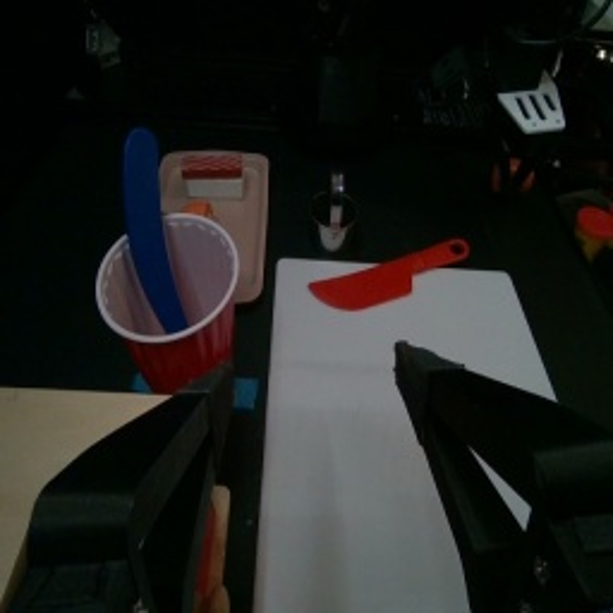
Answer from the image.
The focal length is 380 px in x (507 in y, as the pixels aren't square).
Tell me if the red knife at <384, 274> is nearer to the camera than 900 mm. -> Yes
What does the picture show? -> A black two-fingered gripper is over a dark table with a white board, a red plastic knife, a red cup with a blue utensil in it, and a beige tray.
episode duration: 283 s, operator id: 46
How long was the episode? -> 283 s
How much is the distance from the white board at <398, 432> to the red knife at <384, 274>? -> 148 mm
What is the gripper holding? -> Nothing
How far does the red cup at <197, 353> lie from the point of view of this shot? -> 231 mm
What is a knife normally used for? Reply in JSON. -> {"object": "knife", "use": "cutting food"}
